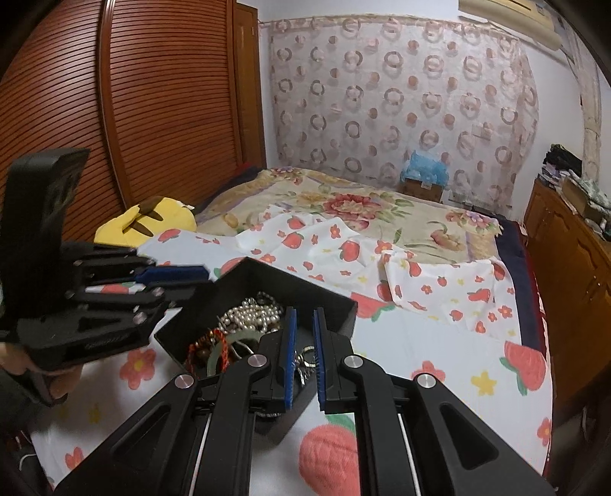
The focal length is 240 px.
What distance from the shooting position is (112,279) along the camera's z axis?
13.3cm

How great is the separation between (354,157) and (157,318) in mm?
2034

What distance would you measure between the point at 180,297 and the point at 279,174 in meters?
1.281

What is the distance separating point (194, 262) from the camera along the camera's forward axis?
333mm

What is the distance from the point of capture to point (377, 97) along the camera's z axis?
1.474m

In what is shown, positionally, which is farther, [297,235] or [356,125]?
[356,125]

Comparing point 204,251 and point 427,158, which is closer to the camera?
point 204,251

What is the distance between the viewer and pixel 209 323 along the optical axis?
21.8 centimetres

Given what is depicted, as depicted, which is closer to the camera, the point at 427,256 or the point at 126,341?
the point at 126,341

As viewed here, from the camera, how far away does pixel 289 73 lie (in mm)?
1617

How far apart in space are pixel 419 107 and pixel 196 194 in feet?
5.494

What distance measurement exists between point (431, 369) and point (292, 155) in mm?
2243

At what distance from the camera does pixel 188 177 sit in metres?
0.960

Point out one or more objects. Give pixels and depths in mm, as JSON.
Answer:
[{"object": "pearls", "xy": [251, 314], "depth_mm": 223}, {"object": "wooden slatted wardrobe", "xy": [152, 114], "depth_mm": 666}, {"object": "box", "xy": [336, 301], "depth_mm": 196}]

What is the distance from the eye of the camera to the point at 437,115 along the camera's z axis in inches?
52.60

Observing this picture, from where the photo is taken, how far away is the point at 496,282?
583 millimetres

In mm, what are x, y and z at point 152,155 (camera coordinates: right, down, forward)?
(-621, -419, 749)

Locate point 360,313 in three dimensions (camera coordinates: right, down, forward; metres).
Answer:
(0.061, 0.061, 0.246)
